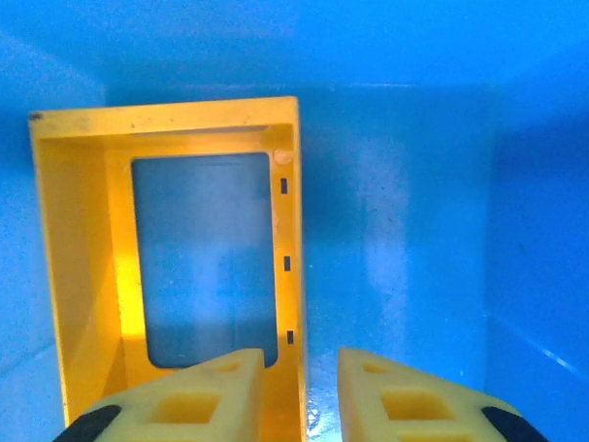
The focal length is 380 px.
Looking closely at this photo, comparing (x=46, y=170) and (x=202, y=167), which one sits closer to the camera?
(x=46, y=170)

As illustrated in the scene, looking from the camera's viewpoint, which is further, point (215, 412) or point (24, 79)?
point (24, 79)

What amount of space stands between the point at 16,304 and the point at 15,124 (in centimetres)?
4.2

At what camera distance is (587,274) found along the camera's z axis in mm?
85

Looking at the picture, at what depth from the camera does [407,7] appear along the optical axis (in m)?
0.075

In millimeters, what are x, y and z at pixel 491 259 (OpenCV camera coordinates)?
(63, 12, 121)

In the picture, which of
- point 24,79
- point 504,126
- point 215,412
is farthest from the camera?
point 504,126

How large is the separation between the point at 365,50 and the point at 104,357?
4.62 inches

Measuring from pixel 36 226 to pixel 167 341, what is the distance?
2.16 inches

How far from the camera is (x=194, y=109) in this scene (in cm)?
9.0

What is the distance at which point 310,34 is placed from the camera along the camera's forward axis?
8.6 cm

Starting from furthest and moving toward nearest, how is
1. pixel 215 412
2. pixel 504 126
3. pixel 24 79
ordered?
pixel 504 126, pixel 24 79, pixel 215 412

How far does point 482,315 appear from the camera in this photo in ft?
0.403

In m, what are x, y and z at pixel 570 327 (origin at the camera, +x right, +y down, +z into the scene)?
(0.067, 0.026, 0.091)

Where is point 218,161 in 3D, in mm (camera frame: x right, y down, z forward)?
(-24, -19, 120)

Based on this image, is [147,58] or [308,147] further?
[308,147]

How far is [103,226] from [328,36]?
85 millimetres

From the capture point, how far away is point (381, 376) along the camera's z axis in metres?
0.073

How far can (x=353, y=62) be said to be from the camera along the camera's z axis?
0.103m

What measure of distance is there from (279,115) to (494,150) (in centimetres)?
7.1

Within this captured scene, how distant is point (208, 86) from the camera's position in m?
0.118

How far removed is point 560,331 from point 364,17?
0.088m

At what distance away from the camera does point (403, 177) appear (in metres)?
0.120
